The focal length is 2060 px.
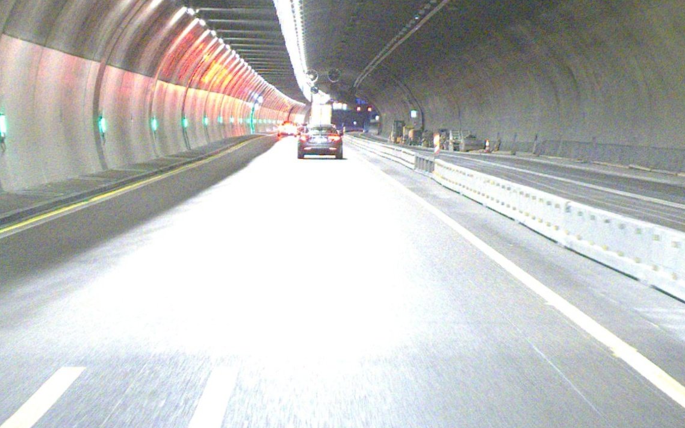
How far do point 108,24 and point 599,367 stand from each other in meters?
39.6

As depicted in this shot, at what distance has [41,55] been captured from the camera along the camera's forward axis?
42.4 metres

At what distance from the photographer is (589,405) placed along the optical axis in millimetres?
11134

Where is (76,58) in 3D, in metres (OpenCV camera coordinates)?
(-6.21, -3.60, 48.03)

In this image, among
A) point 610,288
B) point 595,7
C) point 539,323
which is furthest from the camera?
point 595,7

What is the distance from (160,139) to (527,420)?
6244 centimetres

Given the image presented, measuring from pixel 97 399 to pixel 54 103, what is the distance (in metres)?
34.6

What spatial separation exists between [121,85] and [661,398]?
4883 cm

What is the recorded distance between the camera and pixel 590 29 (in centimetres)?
7432

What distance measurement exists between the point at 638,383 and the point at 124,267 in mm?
9605

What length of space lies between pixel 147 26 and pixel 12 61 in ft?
69.3

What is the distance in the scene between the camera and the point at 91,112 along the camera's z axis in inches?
2073

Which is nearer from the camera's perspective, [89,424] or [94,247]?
[89,424]

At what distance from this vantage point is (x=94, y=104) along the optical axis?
53266mm

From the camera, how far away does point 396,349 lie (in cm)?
1386

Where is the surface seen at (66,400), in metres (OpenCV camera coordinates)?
(-1.49, 1.00, 11.18)

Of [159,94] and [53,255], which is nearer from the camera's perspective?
[53,255]

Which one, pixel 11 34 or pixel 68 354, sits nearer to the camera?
pixel 68 354

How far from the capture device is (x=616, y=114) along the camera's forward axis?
77578mm

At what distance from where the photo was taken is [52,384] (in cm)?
1184

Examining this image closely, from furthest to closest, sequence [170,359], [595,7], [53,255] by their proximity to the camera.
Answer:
[595,7]
[53,255]
[170,359]

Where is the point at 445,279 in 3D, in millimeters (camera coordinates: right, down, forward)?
(972, 620, 19575)

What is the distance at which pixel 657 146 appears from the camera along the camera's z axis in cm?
6774
